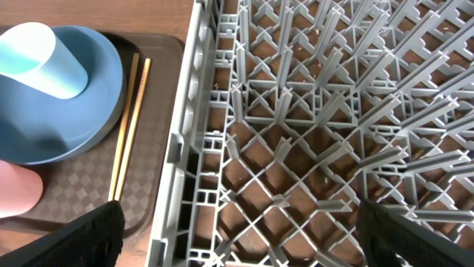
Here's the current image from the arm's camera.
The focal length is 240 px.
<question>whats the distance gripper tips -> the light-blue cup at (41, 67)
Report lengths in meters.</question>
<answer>About 0.305 m.</answer>
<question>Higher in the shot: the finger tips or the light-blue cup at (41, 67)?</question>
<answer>The light-blue cup at (41, 67).</answer>
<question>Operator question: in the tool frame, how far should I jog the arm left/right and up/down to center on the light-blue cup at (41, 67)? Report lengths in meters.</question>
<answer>0.223 m to the left, 0.026 m up.</answer>
